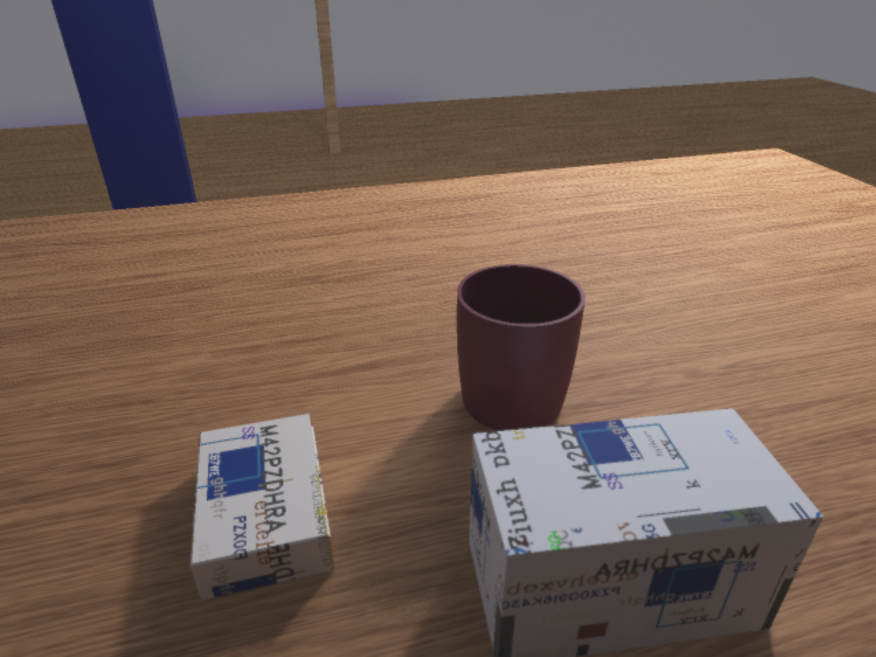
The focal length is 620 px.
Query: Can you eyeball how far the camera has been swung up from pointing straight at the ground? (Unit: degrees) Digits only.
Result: 58
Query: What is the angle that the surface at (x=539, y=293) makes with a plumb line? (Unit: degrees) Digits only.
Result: 1
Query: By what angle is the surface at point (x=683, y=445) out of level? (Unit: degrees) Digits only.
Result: 0
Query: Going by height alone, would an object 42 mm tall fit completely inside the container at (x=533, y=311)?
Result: Yep
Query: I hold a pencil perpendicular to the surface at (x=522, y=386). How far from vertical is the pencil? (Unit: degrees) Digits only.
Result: 87
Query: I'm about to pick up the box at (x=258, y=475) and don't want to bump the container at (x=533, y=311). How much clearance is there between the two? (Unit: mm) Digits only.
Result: 85
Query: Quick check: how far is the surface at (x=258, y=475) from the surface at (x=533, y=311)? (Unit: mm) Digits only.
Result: 181
